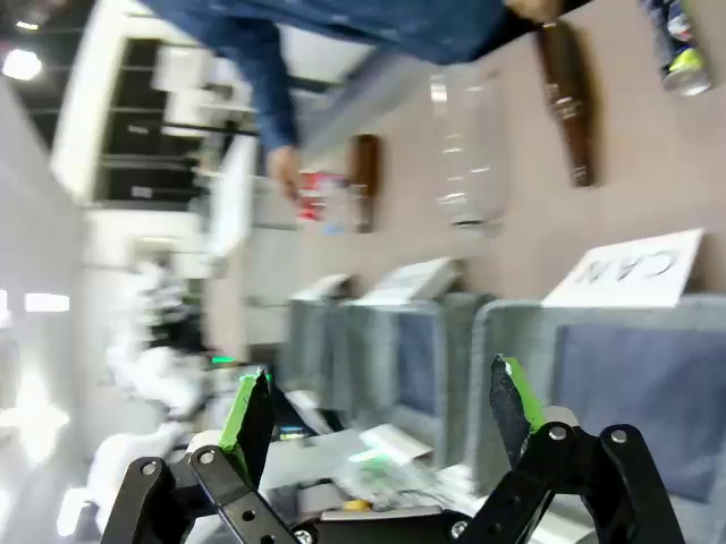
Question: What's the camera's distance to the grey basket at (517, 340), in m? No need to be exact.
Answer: 0.37 metres from the camera.

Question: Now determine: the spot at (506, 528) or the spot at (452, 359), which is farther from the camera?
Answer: The spot at (452, 359) is further away.

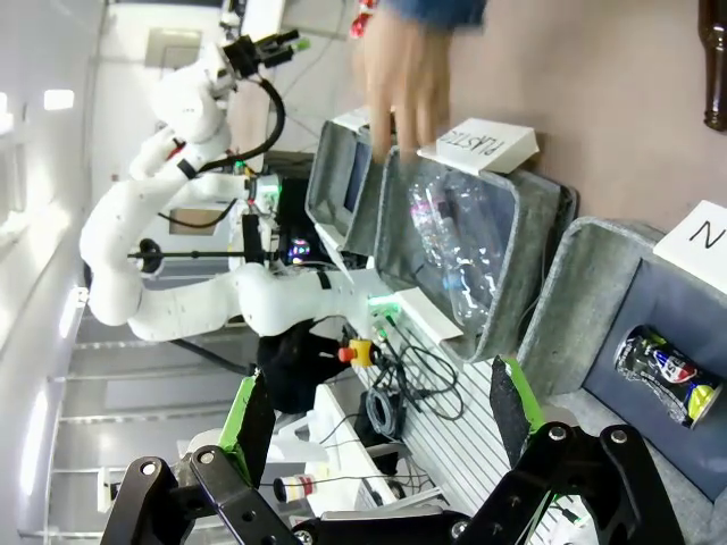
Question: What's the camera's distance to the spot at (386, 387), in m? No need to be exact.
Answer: 1.02 metres from the camera.

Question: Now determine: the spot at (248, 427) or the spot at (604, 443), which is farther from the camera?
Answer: The spot at (248, 427) is further away.

